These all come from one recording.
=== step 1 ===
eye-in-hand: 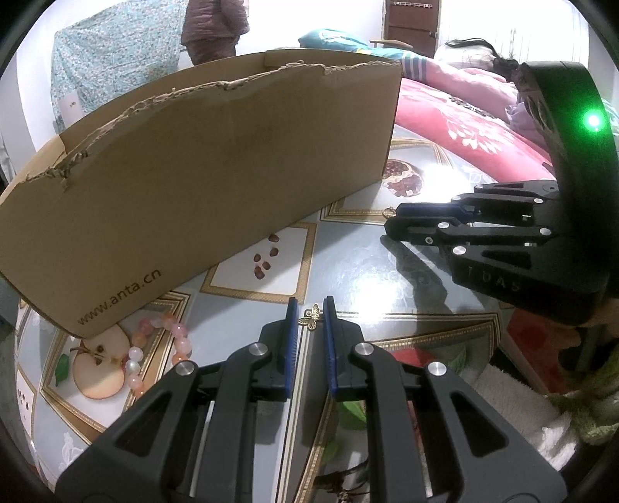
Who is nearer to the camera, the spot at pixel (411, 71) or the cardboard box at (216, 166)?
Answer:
the cardboard box at (216, 166)
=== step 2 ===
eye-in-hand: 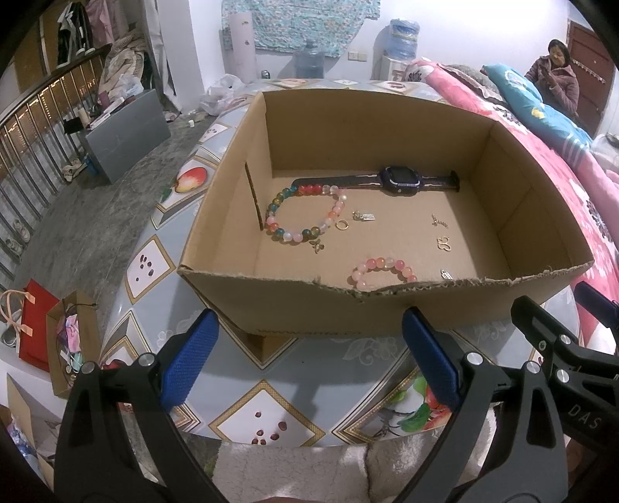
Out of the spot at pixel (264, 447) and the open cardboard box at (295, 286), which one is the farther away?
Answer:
the spot at pixel (264, 447)
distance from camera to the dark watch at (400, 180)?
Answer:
roughly 10.6 in
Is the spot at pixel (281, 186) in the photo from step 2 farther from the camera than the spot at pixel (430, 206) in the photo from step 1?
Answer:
yes
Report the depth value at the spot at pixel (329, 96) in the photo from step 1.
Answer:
roughly 4.6 in
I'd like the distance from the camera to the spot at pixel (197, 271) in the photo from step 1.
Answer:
roughly 5.7 in
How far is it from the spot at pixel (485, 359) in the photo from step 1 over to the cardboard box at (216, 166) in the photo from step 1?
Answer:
roughly 7.5 in
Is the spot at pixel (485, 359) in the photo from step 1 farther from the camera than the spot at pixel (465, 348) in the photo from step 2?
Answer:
no
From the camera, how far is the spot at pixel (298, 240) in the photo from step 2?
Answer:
roughly 9.2 in
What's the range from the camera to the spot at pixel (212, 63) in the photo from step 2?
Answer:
roughly 55.5 in
